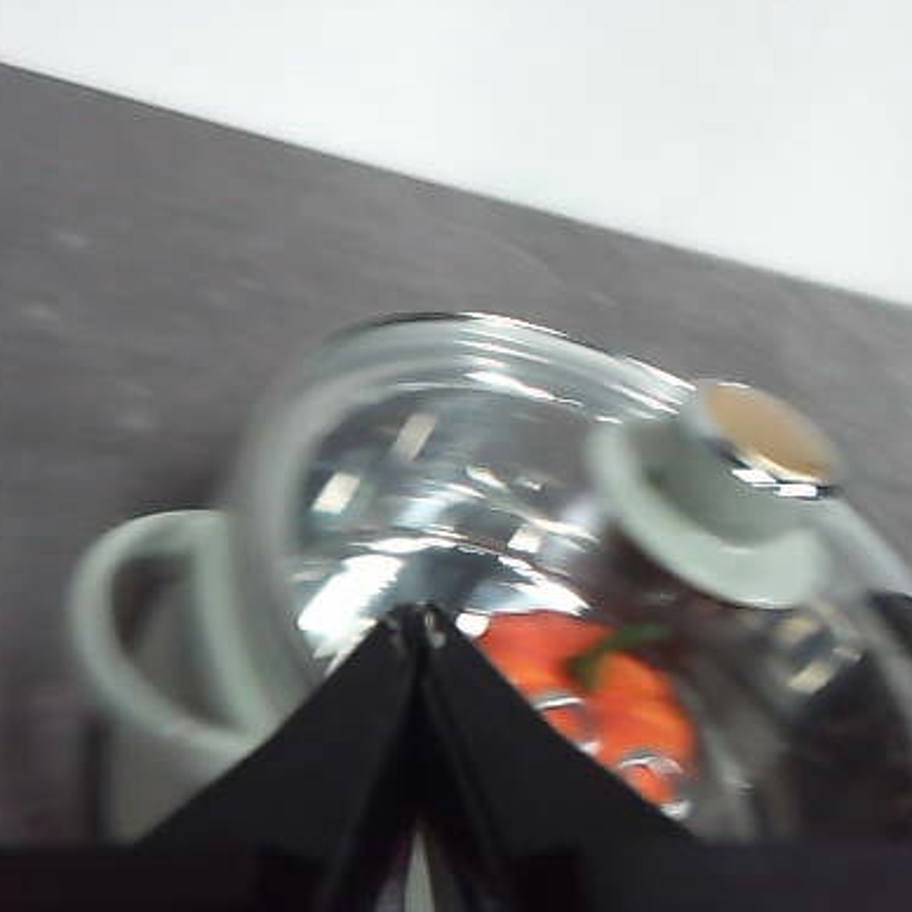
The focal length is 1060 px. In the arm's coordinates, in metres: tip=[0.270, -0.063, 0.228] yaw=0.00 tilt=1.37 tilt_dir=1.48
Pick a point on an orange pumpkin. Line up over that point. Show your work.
Orange pumpkin: pixel (607, 701)
Going straight down, the gripper lands: below the picture
Error right in the picture ≈ 0.116 m
Error up in the picture ≈ 0.132 m
Picture right, in the arm's axes = (cos(yaw), sin(yaw)) = (cos(0.00), sin(0.00)) = (1.000, 0.000)
Picture up, in the arm's axes = (-sin(yaw), cos(yaw)) = (0.000, 1.000)
Move = error right × picture right + error up × picture up = 0.116 × (1.000, 0.000) + 0.132 × (0.000, 1.000) = (0.116, 0.132) m
New position = tip + move = (0.270, -0.063) + (0.116, 0.132) = (0.386, 0.069) m
Length of the move = √(0.116² + 0.132²) = 0.176 m
Already lined up (within 0.02 m)? 0.176 ≥ 0.02, so no
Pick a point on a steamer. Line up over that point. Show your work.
Steamer: pixel (262, 617)
Going straight down, the gripper lands: below the picture
Error right in the picture ≈ -0.003 m
Error up in the picture ≈ 0.085 m
Picture right, in the arm's axes = (cos(yaw), sin(yaw)) = (cos(0.00), sin(0.00)) = (1.000, 0.000)
Picture up, in the arm's axes = (-sin(yaw), cos(yaw)) = (0.000, 1.000)
Move = error right × picture right + error up × picture up = -0.003 × (1.000, 0.000) + 0.085 × (0.000, 1.000) = (-0.003, 0.085) m
New position = tip + move = (0.270, -0.063) + (-0.003, 0.085) = (0.267, 0.022) m
Length of the move = √((-0.003)² + 0.085²) = 0.085 m
Already lined up (within 0.02 m)? 0.085 ≥ 0.02, so no
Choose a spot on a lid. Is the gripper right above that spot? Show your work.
Lid: pixel (445, 471)
Going straight down, the gripper lands: below the picture
Error right in the picture ≈ 0.059 m
Error up in the picture ≈ 0.208 m
Picture right, in the arm's axes = (cos(yaw), sin(yaw)) = (cos(0.00), sin(0.00)) = (1.000, 0.000)
Picture up, in the arm's axes = (-sin(yaw), cos(yaw)) = (0.000, 1.000)
Move = error right × picture right + error up × picture up = 0.059 × (1.000, 0.000) + 0.208 × (0.000, 1.000) = (0.059, 0.208) m
New position = tip + move = (0.270, -0.063) + (0.059, 0.208) = (0.329, 0.145) m
Length of the move = √(0.059² + 0.208²) = 0.216 m
Lined up (within 0.02 m)? 0.216 ≥ 0.02, so no
